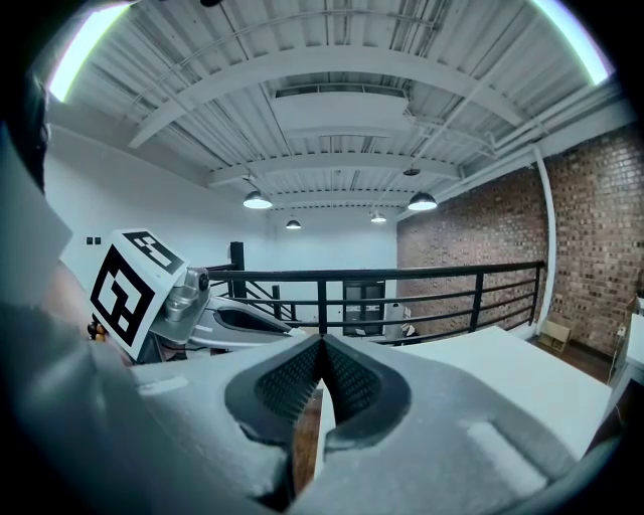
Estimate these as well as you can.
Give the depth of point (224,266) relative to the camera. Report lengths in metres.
1.91 m
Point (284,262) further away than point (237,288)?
yes
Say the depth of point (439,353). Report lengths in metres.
0.42 m
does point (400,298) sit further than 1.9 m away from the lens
no
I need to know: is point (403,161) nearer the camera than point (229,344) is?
no
